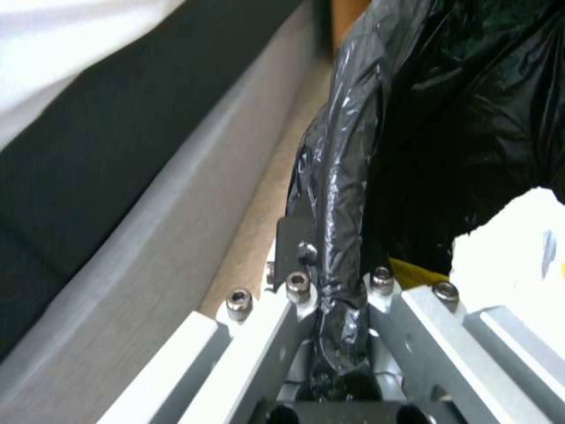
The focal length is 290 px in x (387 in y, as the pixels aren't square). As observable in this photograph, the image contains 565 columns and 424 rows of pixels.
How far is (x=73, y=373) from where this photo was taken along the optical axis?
31.4 cm

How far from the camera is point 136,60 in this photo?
12.25 inches

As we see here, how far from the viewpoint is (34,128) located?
0.248m

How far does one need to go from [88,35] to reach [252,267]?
13.65 inches

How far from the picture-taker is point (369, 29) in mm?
109

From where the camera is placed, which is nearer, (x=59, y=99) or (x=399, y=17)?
(x=399, y=17)

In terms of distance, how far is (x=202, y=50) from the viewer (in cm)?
39.2

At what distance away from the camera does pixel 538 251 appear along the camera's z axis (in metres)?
0.161

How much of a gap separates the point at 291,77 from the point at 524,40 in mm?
547

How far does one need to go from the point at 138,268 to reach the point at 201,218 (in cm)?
11.3

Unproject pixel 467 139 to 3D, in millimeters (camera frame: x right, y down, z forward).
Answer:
(133, -39, 200)

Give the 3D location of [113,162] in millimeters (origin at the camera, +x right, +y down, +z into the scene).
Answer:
(-190, -43, 322)

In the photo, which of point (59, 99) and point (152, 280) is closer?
point (59, 99)

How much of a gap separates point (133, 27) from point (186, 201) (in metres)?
0.172

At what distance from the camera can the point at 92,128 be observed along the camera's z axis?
0.291 meters

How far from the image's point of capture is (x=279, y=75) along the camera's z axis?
611mm

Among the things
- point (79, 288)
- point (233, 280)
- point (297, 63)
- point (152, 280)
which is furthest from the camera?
point (297, 63)

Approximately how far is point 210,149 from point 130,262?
161 mm

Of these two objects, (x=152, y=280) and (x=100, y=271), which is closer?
(x=100, y=271)

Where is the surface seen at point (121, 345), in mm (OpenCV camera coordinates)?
(-202, 127, 358)

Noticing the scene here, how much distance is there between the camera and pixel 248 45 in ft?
1.574

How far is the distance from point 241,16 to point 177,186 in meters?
0.228

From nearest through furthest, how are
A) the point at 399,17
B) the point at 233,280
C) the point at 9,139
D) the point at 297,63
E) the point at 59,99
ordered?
the point at 399,17
the point at 9,139
the point at 59,99
the point at 233,280
the point at 297,63
